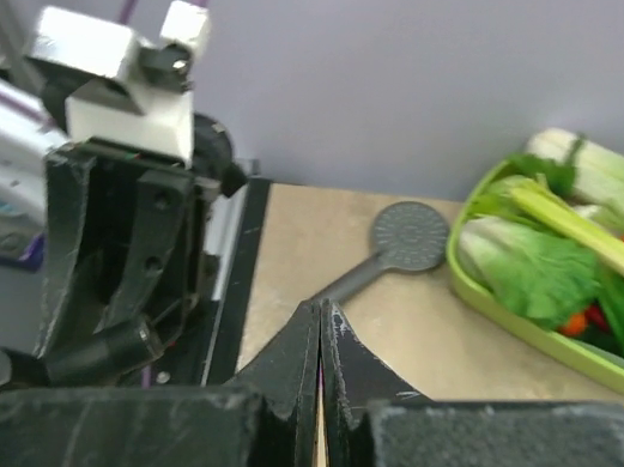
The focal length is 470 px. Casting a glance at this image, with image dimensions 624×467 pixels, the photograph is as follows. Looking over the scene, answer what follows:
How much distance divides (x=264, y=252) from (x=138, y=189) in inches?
19.29

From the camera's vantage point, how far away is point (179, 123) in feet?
0.746

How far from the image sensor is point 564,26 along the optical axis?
564 mm

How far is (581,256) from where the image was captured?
1.767 feet

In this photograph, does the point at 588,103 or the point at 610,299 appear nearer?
the point at 610,299

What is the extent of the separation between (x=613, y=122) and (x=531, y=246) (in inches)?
10.48

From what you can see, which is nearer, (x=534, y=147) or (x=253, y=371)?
(x=253, y=371)

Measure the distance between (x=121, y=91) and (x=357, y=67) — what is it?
48.1 centimetres

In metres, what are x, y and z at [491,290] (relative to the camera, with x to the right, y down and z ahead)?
(0.226, 0.072, 0.584)

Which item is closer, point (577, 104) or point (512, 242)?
point (512, 242)

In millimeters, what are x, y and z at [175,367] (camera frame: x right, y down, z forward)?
(-171, 168, 588)

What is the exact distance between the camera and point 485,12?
22.08 inches

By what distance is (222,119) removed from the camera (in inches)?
28.86

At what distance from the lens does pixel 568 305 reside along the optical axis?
1.688 ft

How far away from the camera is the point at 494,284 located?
565 mm

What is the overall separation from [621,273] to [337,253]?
1.219ft

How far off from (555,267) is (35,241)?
2.196ft

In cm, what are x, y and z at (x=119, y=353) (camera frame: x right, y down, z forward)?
(-7.5, 4.7, 18.4)

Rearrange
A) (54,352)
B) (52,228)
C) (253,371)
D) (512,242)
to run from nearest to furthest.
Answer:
(253,371) < (54,352) < (52,228) < (512,242)

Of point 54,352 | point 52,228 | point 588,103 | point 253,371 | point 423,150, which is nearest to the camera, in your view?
point 253,371

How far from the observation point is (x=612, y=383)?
568 millimetres

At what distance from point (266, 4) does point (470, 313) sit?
1.593ft

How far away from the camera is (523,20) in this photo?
562 mm
